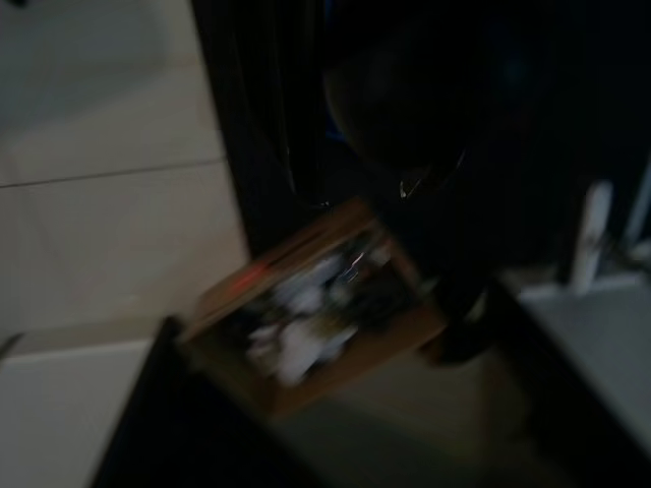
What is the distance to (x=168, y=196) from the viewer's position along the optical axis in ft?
2.303

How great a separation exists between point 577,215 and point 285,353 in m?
0.566

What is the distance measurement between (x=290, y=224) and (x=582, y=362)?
534 mm

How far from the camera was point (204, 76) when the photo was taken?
24.61 inches

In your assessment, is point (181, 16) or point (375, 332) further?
point (375, 332)

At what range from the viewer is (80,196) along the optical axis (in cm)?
69.2

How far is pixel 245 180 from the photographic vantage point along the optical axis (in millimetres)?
697

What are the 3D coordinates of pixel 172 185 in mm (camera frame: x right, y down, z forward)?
(-271, -115, 694)

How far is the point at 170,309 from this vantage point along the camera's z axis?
2.645 ft

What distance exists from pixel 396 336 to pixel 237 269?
1.084ft

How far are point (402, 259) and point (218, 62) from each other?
42.7cm

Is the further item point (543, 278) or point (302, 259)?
point (543, 278)

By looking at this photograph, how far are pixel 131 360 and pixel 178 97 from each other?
0.468m

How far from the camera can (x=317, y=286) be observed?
0.699m

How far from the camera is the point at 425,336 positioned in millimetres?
714

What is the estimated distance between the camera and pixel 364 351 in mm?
761

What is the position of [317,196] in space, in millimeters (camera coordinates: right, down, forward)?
(-2, -13, 97)

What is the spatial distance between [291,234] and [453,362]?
0.433 m

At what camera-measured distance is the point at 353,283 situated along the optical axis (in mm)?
704

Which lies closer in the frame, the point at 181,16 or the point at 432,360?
the point at 181,16

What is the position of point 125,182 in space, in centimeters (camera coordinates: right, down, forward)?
(-35.1, -11.9, 68.7)
